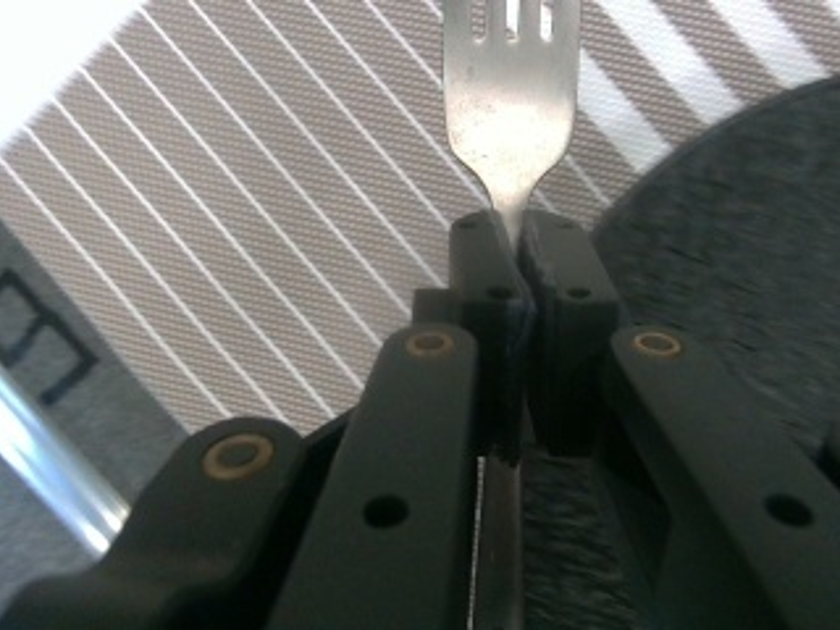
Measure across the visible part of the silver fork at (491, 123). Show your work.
Real size ≈ 2.6 cm
Endpoints: (447, 123), (570, 123)
Apparent size = 570 - 447 = 123 px
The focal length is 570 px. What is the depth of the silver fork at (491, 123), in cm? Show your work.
Distance = focal length * real size / apparent size = 570 * 2.6 / 123 = 12.0 cm
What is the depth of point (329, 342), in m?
0.169
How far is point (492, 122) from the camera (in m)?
0.117
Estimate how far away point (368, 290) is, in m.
0.167
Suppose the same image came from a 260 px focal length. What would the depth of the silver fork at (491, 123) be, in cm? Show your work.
Distance = focal length * real size / apparent size = 260 * 2.6 / 123 = 5.5 cm
